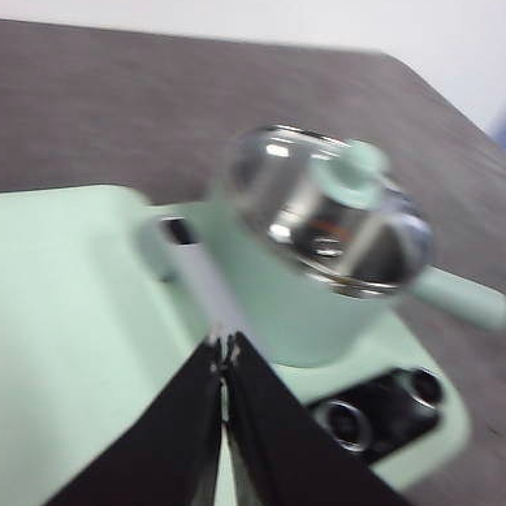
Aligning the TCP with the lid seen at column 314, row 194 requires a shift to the right.
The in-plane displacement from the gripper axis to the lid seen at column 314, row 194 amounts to 57 mm to the right and 52 mm down.
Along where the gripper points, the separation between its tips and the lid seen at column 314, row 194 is 255 mm.
